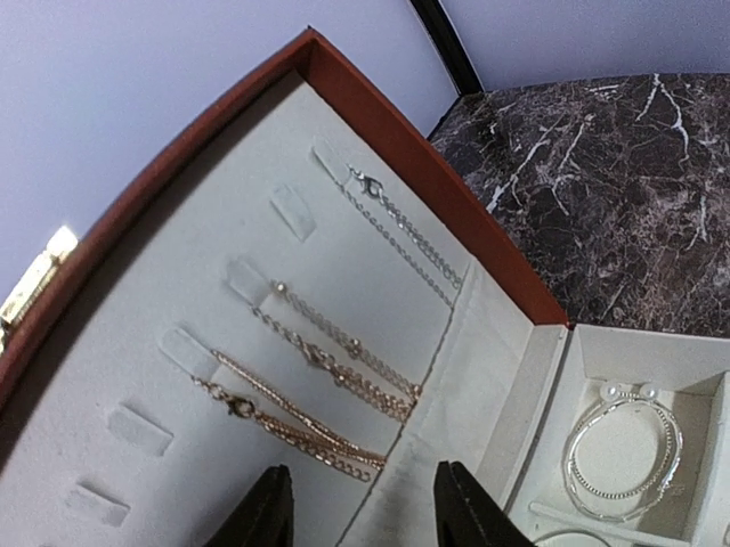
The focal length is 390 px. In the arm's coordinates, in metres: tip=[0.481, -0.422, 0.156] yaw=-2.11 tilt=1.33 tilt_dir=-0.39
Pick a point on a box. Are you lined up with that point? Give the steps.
Box: at (120, 455)
Where the gripper would land if it went straight down: (497, 540)
Gap right in the image: about -0.048 m
Gap up in the image: about -0.003 m
Image right, in the arm's axes = (cos(yaw), sin(yaw)) = (cos(-2.11), sin(-2.11)) = (-0.513, -0.858)
Image up, in the arm's axes = (-sin(yaw), cos(yaw)) = (0.858, -0.513)
Move = gap right * image right + gap up * image up = -0.048 * (-0.513, -0.858) + (-0.003) * (0.858, -0.513) = (0.022, 0.043) m
Goal = tip + move = (0.481, -0.422) + (0.022, 0.043) = (0.503, -0.379) m
Length of the move = sqrt(0.022^2 + 0.043^2) = 0.048 m
Lined up (within 0.02 m)? 0.048 >= 0.02, so no
